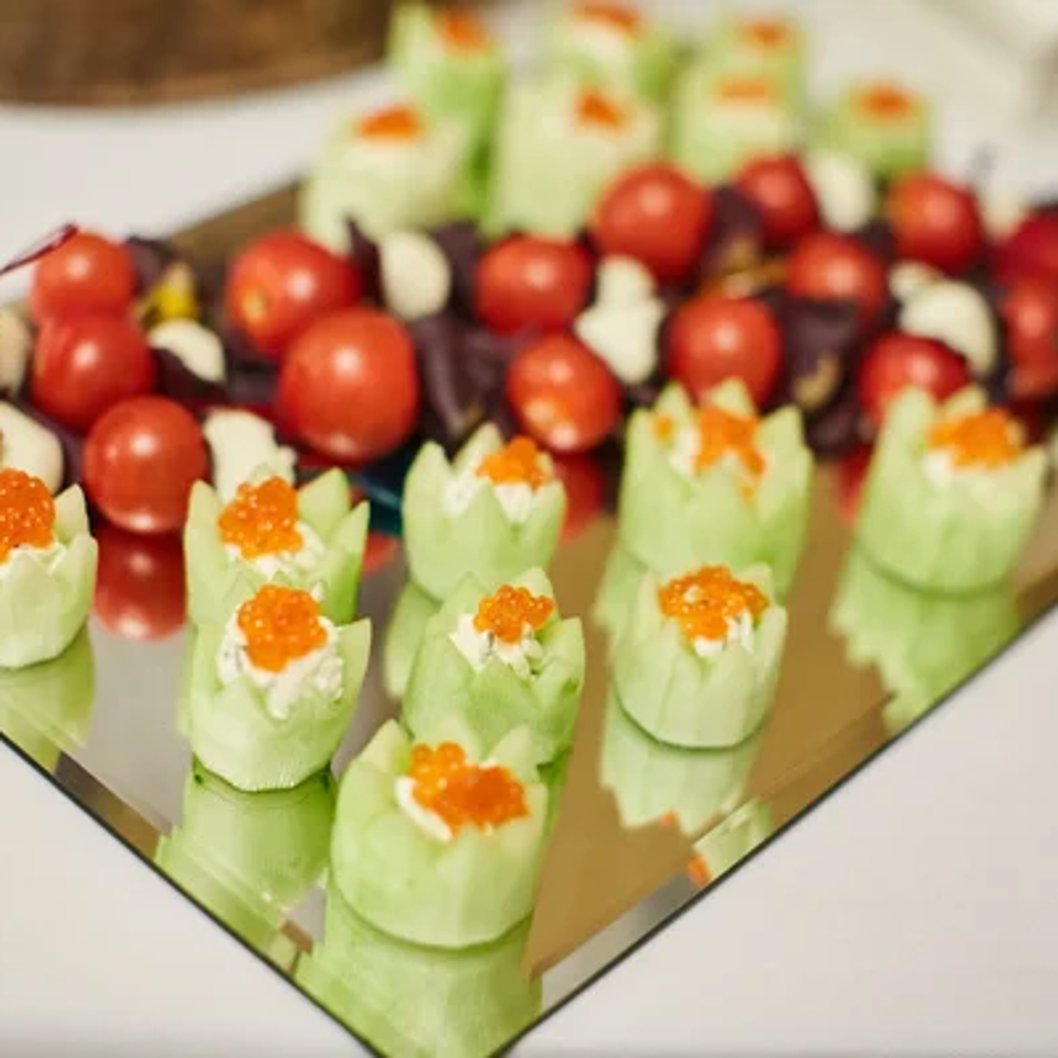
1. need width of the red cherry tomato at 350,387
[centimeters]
That'd be about 3.2 centimeters.
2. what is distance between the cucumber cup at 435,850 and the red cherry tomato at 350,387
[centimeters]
About 14.9 centimeters apart.
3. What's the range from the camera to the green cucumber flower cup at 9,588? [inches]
Depth: 23.1 inches.
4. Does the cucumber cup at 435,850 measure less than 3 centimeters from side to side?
No
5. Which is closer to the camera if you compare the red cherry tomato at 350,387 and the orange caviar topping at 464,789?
The closer one is the orange caviar topping.
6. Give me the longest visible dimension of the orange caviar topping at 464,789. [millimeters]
About 24 millimeters, I think.
